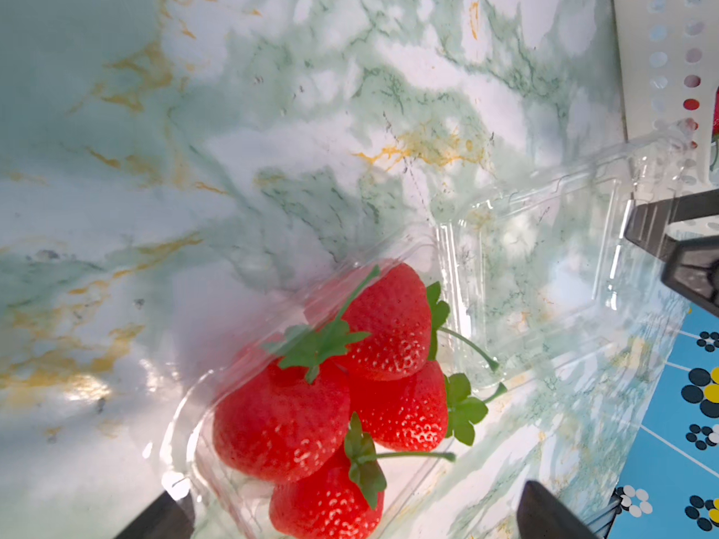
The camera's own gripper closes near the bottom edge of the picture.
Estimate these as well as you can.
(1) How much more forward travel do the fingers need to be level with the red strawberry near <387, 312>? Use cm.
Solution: 4.5 centimeters
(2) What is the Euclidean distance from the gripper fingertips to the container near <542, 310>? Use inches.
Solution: 8.6 inches
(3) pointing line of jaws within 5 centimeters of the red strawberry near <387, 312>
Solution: yep
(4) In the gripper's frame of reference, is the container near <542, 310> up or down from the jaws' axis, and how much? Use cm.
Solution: down by 4.1 centimeters
